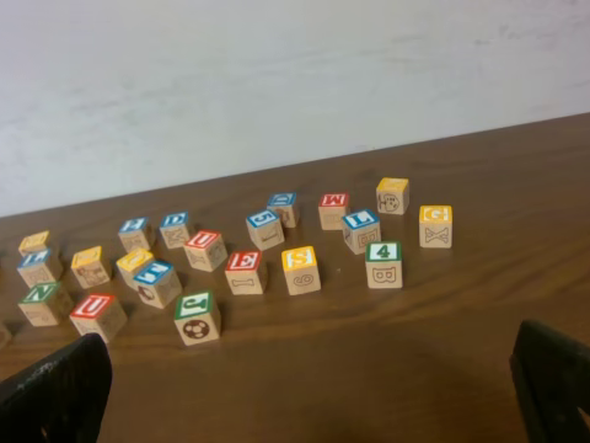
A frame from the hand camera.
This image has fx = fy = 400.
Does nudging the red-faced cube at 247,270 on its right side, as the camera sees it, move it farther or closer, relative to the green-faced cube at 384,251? Farther.
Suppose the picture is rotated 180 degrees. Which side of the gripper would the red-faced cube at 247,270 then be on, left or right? Right.
